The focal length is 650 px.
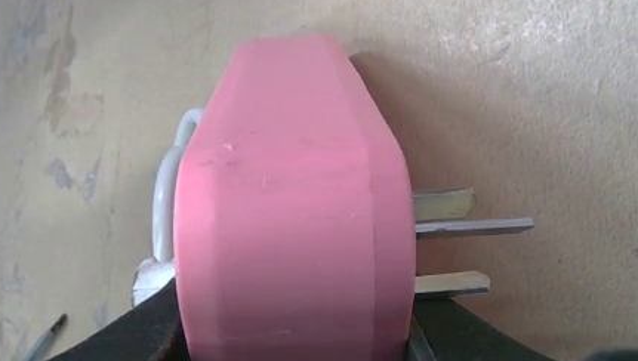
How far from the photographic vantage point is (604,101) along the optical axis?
0.147m

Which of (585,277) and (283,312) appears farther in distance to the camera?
(585,277)

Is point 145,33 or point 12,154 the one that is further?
point 12,154

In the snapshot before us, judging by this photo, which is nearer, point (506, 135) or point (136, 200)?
point (506, 135)

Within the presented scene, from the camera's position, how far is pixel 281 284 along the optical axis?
3.15 inches

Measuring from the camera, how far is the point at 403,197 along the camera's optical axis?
8.3 cm

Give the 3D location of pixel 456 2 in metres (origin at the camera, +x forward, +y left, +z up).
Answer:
(0.176, -0.038, 0.049)

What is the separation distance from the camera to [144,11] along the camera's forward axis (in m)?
0.302

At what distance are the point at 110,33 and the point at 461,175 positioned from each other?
0.738 feet

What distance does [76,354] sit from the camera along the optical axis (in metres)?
0.087

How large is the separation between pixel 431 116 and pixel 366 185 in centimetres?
10.4

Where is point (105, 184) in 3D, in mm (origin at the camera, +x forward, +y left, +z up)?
(325, 109, -2)

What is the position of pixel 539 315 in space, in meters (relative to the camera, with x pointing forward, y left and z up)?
(0.158, -0.053, -0.033)

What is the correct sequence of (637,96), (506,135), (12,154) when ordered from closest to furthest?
(637,96) < (506,135) < (12,154)

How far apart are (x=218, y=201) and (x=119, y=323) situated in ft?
0.105

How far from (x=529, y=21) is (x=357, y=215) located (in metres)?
0.103

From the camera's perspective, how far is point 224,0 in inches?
10.04

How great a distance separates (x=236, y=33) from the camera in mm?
249

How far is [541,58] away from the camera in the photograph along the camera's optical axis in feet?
0.519

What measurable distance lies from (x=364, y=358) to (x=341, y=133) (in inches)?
1.20

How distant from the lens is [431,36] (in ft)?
0.598

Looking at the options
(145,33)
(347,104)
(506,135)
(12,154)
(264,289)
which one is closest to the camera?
(264,289)

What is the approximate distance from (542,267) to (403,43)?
0.247 ft
